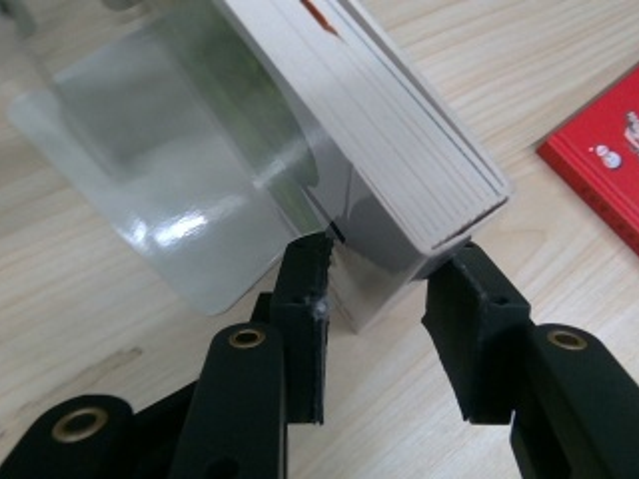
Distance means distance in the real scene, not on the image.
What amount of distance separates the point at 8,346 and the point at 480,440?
0.182 m

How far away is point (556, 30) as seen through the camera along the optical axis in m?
0.245

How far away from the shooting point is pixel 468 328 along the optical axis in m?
0.079

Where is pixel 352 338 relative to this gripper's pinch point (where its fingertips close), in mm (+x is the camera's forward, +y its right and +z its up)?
(64, -2, -34)

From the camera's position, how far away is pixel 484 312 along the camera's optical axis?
74 millimetres

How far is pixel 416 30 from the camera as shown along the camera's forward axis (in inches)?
9.25

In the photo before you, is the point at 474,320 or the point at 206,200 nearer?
the point at 474,320

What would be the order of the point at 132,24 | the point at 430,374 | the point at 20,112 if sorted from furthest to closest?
the point at 132,24, the point at 20,112, the point at 430,374

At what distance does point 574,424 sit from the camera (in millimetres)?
53

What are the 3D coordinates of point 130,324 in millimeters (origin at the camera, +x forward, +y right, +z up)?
(171, -73, -33)

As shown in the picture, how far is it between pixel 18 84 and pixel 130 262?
0.103m

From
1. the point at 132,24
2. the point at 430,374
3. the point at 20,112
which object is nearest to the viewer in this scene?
the point at 430,374

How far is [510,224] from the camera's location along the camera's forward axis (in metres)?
0.199

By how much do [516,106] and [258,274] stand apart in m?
0.160

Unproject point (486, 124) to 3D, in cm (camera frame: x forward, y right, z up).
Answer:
(21.8, 8.6, 5.9)

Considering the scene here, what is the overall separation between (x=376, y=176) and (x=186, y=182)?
0.133m

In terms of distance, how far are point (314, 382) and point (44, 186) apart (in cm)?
16.5

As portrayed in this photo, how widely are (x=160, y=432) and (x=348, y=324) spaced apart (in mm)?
117

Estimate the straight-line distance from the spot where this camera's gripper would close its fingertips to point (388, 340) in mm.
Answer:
74

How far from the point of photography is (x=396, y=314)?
7.09 inches

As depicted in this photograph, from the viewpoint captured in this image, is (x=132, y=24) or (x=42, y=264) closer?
(x=42, y=264)

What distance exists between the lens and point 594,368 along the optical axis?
0.202ft

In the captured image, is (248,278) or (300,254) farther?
(248,278)

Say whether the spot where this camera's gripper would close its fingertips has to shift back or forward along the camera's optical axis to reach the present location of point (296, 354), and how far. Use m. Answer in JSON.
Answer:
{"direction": "back", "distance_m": 0.034}

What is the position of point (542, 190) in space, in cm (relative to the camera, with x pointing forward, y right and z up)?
(20.6, 10.9, 2.4)

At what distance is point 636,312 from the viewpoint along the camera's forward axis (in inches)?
7.40

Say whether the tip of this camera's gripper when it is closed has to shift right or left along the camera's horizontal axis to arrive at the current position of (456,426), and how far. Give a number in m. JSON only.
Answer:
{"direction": "right", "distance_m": 0.038}
